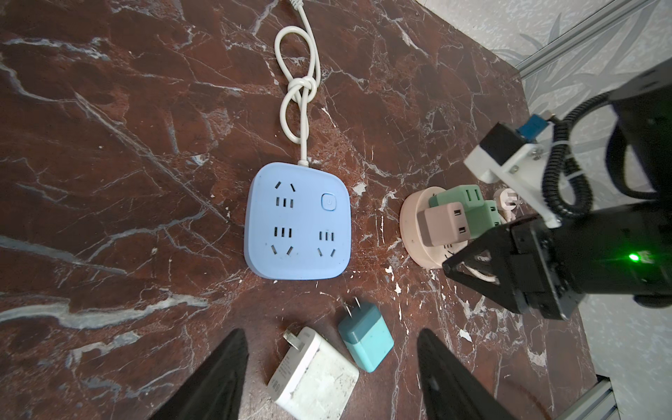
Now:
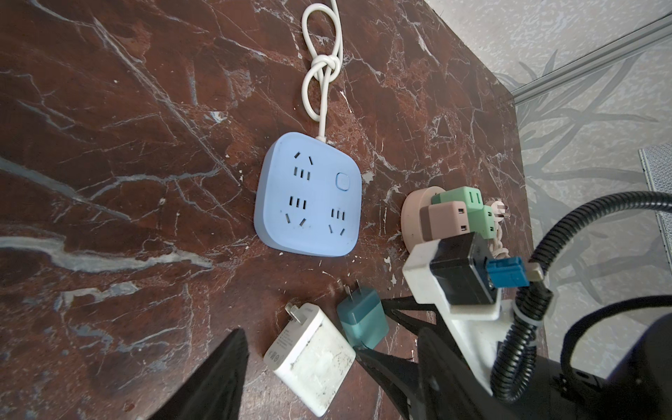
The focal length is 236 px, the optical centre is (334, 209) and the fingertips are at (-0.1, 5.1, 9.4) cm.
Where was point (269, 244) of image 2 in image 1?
[261, 275]
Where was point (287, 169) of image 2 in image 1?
[269, 201]
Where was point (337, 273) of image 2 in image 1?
[335, 291]
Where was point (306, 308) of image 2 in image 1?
[304, 333]
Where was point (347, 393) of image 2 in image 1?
[357, 411]
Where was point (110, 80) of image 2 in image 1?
[95, 147]
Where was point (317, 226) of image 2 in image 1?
[305, 252]
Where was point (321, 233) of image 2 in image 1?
[311, 258]
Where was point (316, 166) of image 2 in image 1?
[298, 192]
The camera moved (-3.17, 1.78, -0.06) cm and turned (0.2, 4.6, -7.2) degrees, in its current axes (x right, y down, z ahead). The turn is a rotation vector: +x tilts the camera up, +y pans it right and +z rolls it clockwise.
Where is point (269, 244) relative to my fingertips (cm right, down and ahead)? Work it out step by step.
Match in image 1: (261, 275)
Lens distortion: small
Corrected for the turn = (261, 275) rotated by (-0.2, -4.6, 7.2) degrees = (232, 267)
Parallax in x = 232 - 269 = -37 px
Pixels from centre = 232 - 334 = -102 px
Depth = (focal length · move right - pixels from centre · move ahead) / parallax = (236 · (-3.17) - (-102) · (-0.06)) / (-37) = (-748.12 - 6.12) / (-37) = -754.24 / (-37) = 20.4 cm
Right of the camera ≈ -5.6 cm
Down from the camera ≈ 2.8 cm
Offset = (right, down, depth) - fingertips = (-5.6, 2.8, 20.4) - (-0.1, 5.1, 9.4) = (-5.5, -2.3, 11.0) cm
Is that point where the fingertips would close? no
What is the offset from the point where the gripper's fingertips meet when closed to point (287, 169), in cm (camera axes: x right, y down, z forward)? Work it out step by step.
Match in image 1: (269, 201)
Lens distortion: small
Corrected for the turn = (269, 201) rotated by (-0.2, -4.6, 7.2) degrees = (250, 192)
Parallax in x = 250 - 287 = -37 px
Pixels from centre = 250 - 334 = -84 px
Depth = (focal length · move right - pixels from centre · move ahead) / parallax = (236 · (-3.17) - (-84) · (-0.06)) / (-37) = (-748.12 - 5.04) / (-37) = -753.16 / (-37) = 20.4 cm
Right of the camera ≈ -4.0 cm
Down from the camera ≈ -3.2 cm
Offset = (right, down, depth) - fingertips = (-4.0, -3.2, 20.4) - (-0.1, 5.1, 9.4) = (-3.9, -8.3, 11.0) cm
Is that point where the fingertips would close? no
